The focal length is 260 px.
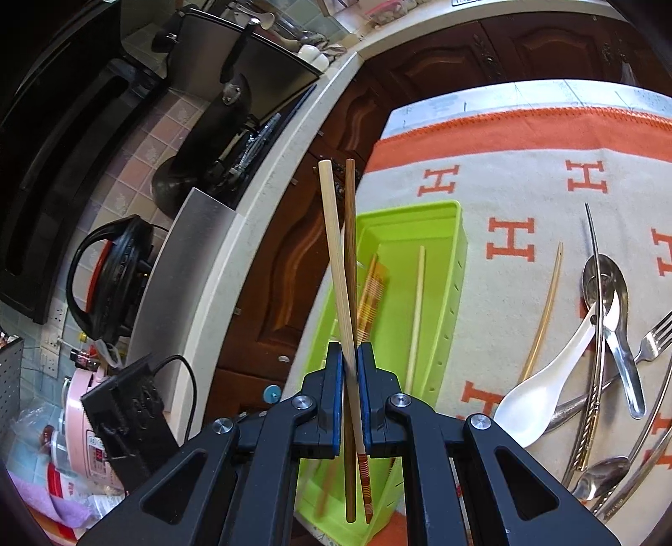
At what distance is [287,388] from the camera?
0.993 ft

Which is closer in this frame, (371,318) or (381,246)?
(371,318)

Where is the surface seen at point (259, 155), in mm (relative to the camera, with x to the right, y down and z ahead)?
(-191, -286, 481)

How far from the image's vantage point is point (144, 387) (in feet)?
0.413

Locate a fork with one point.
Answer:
[655,340]

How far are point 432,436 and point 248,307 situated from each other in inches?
14.54

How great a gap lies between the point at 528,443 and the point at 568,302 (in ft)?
0.360

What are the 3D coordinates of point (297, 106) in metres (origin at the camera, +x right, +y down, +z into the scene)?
(-0.120, -0.424, 0.487)

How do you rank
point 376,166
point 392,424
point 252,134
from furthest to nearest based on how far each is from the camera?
point 252,134, point 376,166, point 392,424

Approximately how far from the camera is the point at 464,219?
236 mm

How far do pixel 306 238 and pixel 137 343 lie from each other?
34.8cm

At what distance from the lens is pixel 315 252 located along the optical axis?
1.568ft

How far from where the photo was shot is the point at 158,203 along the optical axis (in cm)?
66.1

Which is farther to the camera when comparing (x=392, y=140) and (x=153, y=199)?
(x=153, y=199)

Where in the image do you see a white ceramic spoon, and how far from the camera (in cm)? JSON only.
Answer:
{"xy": [542, 403], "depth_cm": 12.8}

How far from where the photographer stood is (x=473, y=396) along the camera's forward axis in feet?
0.564

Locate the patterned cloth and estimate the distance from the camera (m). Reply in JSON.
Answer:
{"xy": [525, 185], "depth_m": 0.200}

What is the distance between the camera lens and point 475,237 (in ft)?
0.728

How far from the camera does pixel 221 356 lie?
35.5 centimetres

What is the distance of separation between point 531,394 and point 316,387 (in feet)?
0.505
